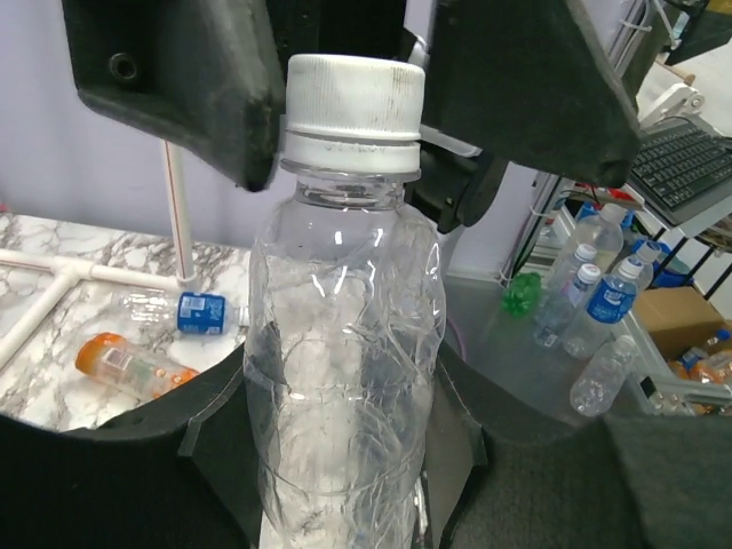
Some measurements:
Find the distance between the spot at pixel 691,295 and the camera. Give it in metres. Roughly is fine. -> It's about 1.33 m away.
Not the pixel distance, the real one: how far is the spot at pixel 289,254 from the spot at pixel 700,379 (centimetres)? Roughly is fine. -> About 148 cm, straight-line.
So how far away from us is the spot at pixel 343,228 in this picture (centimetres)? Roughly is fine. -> Roughly 9 cm.
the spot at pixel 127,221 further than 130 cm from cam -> no
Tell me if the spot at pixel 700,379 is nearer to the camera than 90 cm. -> no
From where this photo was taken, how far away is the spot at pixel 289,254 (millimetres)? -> 93 mm from the camera.
